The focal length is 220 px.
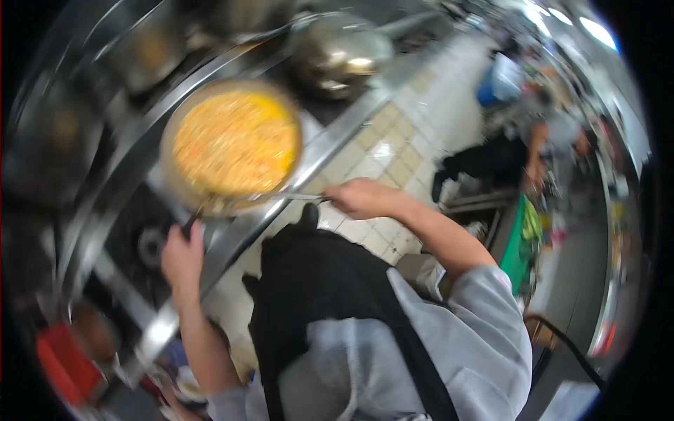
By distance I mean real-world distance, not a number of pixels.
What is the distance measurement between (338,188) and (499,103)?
294.3cm

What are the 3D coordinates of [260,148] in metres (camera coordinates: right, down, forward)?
(-0.166, -0.150, 0.511)

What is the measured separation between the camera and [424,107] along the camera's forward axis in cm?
178.0

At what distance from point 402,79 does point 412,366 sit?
217.5 centimetres

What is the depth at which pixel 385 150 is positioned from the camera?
1652 mm

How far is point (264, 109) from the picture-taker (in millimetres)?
518

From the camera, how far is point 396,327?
8.07 inches

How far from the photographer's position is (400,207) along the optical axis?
0.354 m

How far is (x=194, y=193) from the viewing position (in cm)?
47.5

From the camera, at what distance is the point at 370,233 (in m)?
1.555

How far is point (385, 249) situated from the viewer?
60.96 inches

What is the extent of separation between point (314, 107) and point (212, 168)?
1.221 feet

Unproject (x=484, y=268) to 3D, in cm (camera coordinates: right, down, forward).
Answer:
(25.7, 9.9, 27.1)

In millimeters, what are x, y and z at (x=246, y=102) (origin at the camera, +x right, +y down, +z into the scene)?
(-217, -286, 507)

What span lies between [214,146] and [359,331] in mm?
498

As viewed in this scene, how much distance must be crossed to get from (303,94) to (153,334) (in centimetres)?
94.8

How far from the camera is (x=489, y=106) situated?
1.825m

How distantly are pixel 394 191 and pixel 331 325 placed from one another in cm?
24.2
